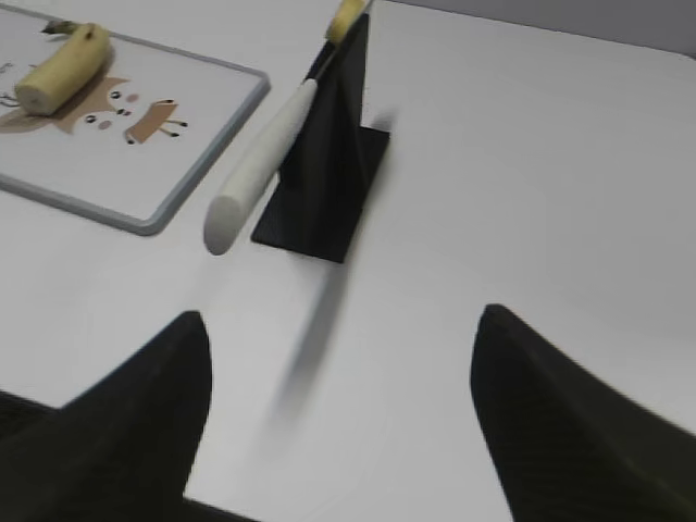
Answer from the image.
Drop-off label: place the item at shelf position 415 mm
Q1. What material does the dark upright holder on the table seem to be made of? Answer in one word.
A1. Metal

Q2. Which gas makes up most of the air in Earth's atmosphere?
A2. Nitrogen makes up most of Earth's air.

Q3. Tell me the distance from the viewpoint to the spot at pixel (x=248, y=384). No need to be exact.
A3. About 14 inches.

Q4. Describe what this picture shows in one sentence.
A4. A white table holds a black stand supporting a pale, rounded stick-like object, with a grey-rimmed cartoon-decorated board and a yellowish banana-like object at the upper left, and two dark gripper fingers in the foreground.

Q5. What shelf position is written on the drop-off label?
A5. 415 mm

